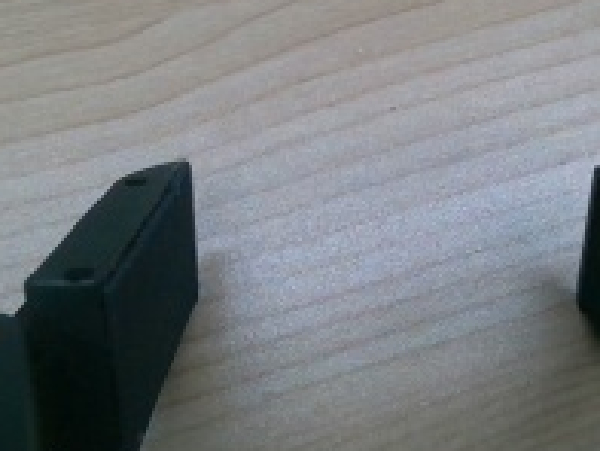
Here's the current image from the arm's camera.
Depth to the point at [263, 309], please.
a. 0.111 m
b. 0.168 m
a. 0.111 m
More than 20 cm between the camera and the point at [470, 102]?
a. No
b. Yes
a. No
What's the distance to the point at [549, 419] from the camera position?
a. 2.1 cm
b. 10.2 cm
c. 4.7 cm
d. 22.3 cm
b. 10.2 cm
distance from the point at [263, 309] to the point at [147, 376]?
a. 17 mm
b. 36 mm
b. 36 mm
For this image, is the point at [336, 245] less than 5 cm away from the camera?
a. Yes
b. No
b. No
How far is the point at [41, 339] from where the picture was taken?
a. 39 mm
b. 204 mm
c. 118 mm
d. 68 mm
d. 68 mm
